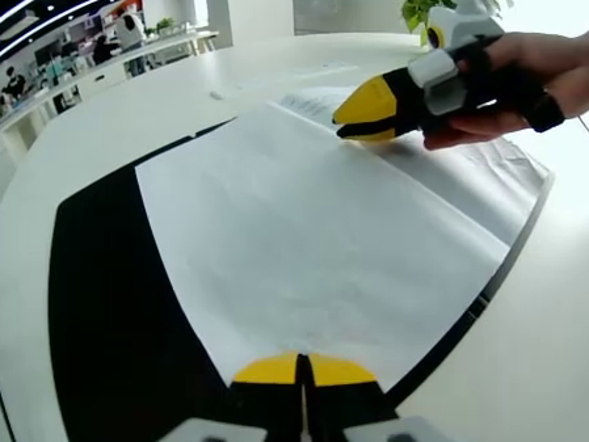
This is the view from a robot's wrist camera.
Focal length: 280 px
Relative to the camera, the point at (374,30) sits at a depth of 91.3 inches.
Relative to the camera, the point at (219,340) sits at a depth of 5.1 inches.
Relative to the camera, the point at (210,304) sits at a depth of 5.7 inches.
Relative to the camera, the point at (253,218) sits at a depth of 7.5 inches.
